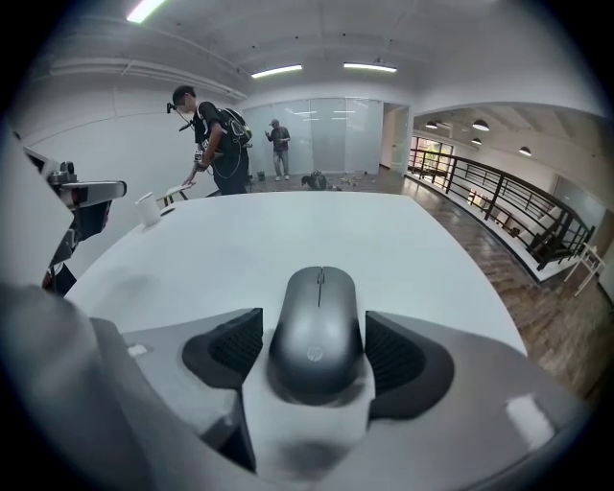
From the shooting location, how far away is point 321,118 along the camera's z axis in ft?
10.933

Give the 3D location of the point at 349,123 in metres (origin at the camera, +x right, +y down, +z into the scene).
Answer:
(1.060, -3.460, 3.335)

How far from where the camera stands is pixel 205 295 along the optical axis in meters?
0.131

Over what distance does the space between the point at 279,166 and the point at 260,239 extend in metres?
4.221

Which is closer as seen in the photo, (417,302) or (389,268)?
(417,302)

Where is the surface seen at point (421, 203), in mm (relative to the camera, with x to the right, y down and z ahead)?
(1908, -720, 2131)

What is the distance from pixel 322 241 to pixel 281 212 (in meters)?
0.118

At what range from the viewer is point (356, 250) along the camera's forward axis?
0.601 feet

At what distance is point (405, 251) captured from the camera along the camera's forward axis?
0.176 meters

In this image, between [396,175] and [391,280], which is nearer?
[391,280]

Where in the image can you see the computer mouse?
(316, 330)

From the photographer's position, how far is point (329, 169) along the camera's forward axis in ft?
13.837

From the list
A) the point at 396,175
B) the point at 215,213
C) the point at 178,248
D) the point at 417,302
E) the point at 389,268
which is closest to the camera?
the point at 417,302

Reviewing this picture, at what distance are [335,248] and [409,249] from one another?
104 millimetres

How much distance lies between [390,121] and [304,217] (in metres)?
6.172

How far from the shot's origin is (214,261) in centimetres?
17.2

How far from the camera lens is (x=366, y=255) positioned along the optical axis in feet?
0.576

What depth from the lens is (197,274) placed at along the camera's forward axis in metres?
0.154
